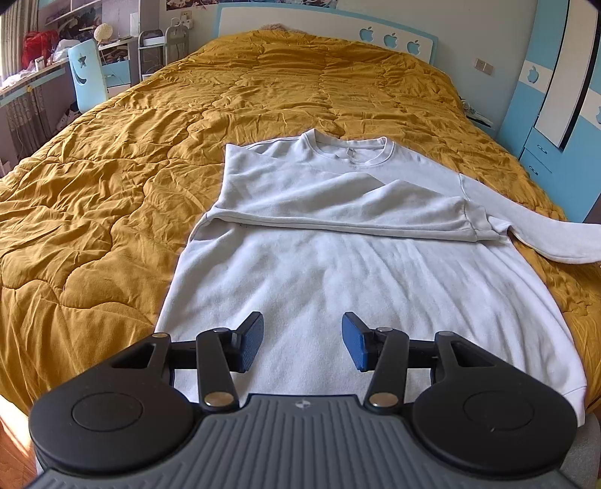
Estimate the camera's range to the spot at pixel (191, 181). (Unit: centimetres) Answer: Around 40 cm.
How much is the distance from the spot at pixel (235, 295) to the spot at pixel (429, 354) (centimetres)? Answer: Around 19 cm.
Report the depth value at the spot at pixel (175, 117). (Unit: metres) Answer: Around 0.58 m.
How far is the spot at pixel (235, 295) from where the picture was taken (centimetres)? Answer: Around 24 cm.
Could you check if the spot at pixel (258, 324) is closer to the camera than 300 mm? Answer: Yes.
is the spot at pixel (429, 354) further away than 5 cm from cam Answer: Yes.
